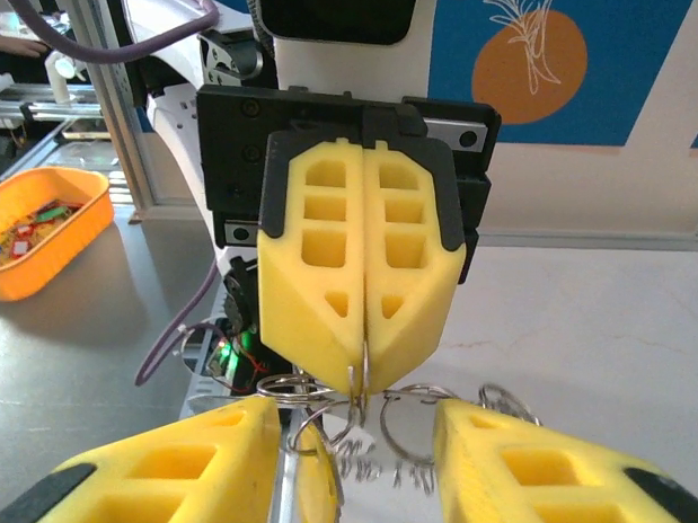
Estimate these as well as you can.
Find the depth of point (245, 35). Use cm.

28.9 centimetres

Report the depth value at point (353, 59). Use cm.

14.1 centimetres

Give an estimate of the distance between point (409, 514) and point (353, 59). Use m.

0.405 metres

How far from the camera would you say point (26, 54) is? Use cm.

101.0 centimetres

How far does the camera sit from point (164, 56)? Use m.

0.361 metres

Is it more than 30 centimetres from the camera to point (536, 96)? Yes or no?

yes

